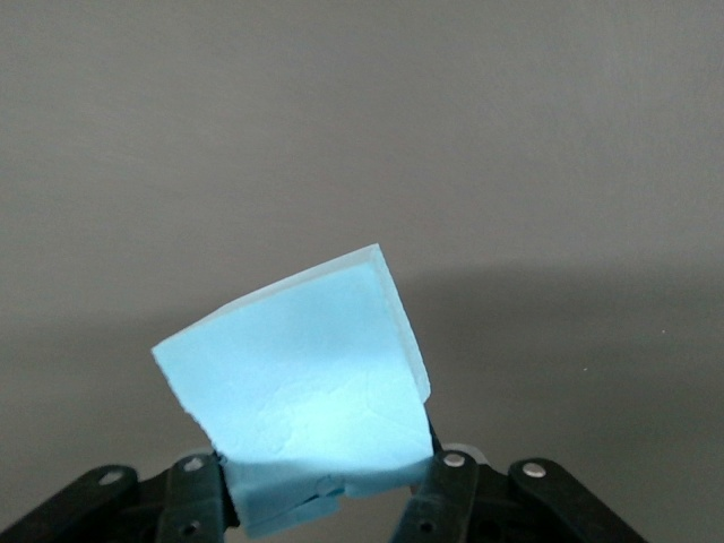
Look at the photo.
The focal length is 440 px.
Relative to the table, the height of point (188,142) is 0.0 inches.
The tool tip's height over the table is 5.7 inches.
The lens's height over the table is 11.6 inches.
